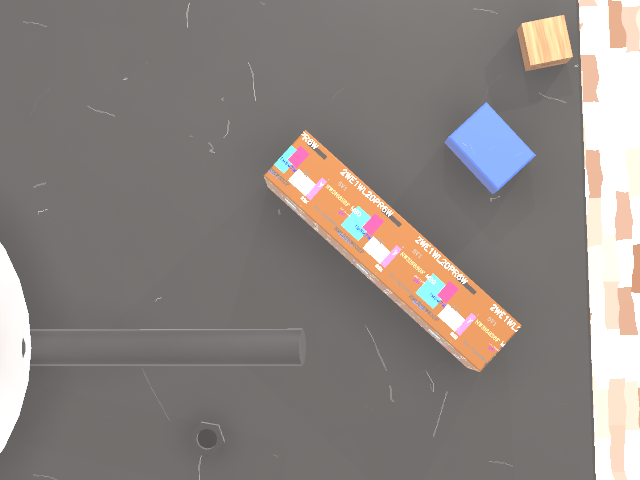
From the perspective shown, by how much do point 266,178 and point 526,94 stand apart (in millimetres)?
197

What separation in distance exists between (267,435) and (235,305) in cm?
8.5

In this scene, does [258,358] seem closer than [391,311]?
Yes

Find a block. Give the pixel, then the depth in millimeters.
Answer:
(489, 148), 1098 millimeters

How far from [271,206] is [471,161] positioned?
0.131 meters

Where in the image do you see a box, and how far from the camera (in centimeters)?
(391, 252), 103.7 centimeters

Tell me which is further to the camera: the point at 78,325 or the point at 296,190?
the point at 78,325

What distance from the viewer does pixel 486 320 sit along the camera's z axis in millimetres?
1036

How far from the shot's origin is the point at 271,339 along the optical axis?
1057 millimetres

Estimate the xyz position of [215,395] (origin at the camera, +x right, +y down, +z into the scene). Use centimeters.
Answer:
(-6.6, 9.8, 112.7)

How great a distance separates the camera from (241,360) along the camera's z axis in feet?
3.485

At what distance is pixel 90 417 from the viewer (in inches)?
44.34

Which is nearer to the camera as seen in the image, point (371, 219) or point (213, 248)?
point (371, 219)

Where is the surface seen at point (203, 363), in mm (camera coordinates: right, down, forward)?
(-70, 74, 1069)

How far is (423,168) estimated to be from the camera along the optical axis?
44.62 inches

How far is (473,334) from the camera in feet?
3.396

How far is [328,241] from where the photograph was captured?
112.1 cm

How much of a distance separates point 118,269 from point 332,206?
0.551 ft

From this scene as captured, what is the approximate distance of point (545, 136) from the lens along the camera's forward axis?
3.722 feet
